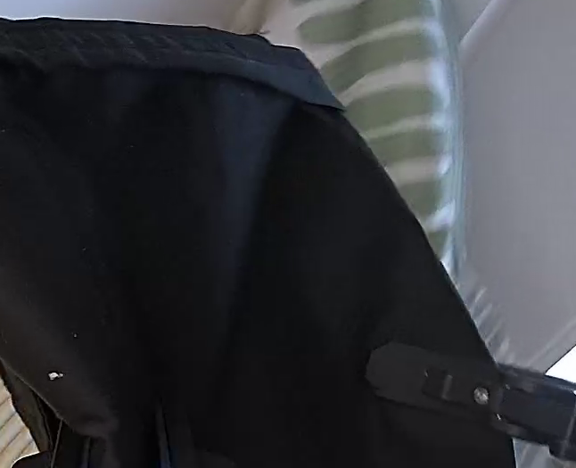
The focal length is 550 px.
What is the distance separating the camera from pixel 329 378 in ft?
0.585

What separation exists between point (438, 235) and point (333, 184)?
1.073 feet

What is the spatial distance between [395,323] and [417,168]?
327 millimetres

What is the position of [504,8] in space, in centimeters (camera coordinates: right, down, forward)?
(49.5, -47.4, 105.6)

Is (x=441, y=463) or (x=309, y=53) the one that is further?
(x=309, y=53)

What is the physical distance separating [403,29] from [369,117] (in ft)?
0.296

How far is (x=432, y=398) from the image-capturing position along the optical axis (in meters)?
0.184

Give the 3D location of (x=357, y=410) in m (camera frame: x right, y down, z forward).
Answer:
(0.026, 0.058, 0.178)

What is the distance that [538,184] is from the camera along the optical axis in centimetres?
106.0

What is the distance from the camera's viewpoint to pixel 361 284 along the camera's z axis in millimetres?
204

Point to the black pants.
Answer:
[181,257]

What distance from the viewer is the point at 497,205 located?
3.696 ft

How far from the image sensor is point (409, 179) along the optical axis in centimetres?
50.7

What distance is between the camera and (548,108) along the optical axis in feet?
3.473

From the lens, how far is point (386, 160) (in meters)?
0.508

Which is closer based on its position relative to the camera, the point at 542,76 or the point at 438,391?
the point at 438,391

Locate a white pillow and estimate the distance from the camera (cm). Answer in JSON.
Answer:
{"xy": [377, 34], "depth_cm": 48.6}

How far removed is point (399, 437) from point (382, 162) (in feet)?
1.178
